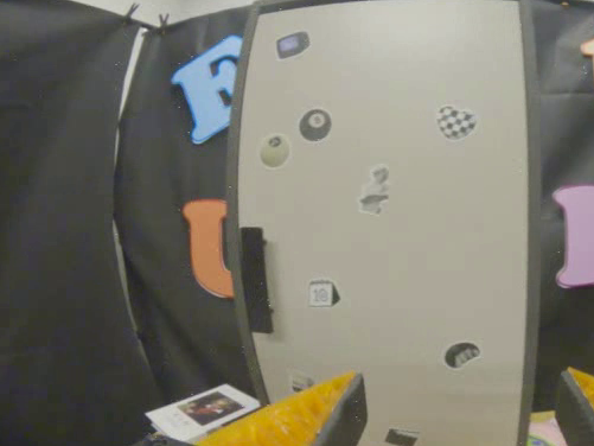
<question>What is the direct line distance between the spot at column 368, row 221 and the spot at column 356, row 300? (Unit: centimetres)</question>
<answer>It comes to 11.3 cm.</answer>
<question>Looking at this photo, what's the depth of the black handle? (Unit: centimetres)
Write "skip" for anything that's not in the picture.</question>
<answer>51.5 cm from the camera.</answer>
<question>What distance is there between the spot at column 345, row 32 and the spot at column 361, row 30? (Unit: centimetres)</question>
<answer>2.1 cm</answer>
